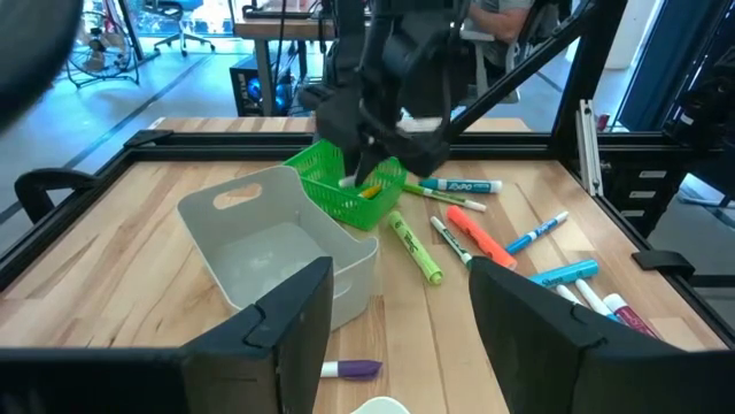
[request] If the hand keeps moving straight where it points, how far until the fingertips are level with the pink marker seen at (613, 300)?
1: 0.216 m
2: 0.090 m
3: 0.336 m
4: 0.140 m
[reply] 1: 0.216 m
[request] If the hand keeps moving straight where it points, how far until the fingertips are level with the blue marker seen at (517, 246)?
1: 0.306 m
2: 0.532 m
3: 0.927 m
[reply] 1: 0.306 m
[request] How far laterally do the gripper fingers have to travel to be aligned with the blue marker seen at (517, 246)?
1: right by 0.164 m
2: left by 0.164 m
[reply] 1: right by 0.164 m
